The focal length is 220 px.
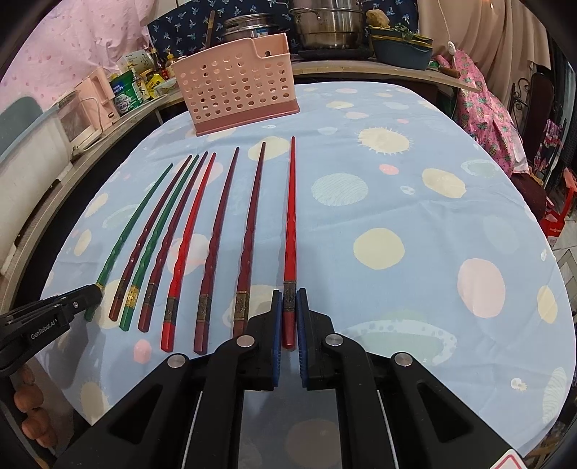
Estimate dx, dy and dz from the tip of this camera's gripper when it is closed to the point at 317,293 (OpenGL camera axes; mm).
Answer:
(15, 5, -4)

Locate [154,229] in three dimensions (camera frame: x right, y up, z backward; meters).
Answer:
(-0.138, 0.013, -0.197)

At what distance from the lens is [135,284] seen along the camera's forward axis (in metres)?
0.16

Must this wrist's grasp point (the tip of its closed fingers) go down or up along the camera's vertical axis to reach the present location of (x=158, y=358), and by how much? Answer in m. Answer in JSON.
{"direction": "down", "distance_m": 0.043}

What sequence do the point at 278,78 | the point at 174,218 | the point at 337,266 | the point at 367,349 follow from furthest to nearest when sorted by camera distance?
the point at 278,78 > the point at 174,218 > the point at 337,266 > the point at 367,349

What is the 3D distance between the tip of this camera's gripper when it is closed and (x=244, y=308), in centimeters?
3.0

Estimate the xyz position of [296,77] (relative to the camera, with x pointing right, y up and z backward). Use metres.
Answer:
(0.020, 0.479, -0.519)

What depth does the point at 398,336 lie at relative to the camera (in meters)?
0.11

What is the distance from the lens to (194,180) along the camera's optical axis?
23.8cm

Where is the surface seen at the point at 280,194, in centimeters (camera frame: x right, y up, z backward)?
(-0.9, 4.2, -19.6)

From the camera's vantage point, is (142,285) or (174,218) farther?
(174,218)

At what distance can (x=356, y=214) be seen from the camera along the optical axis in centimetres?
16.7

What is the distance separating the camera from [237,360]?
0.06m

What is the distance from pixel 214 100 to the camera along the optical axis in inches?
11.53

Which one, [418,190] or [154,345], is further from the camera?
[418,190]

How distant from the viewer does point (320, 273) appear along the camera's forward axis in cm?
14.2

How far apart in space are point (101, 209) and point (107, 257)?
0.476 ft

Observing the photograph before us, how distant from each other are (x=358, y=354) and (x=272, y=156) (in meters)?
0.22

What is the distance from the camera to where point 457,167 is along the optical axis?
184 mm

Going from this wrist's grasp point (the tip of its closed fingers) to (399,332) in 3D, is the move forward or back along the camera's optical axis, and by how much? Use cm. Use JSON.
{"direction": "back", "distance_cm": 2.1}

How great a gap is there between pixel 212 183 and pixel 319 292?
0.17m

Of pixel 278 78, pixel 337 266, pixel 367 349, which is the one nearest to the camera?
pixel 367 349

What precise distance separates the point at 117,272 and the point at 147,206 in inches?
3.62

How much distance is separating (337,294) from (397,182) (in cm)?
12.1

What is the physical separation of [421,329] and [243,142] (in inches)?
11.27

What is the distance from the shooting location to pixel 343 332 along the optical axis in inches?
4.55
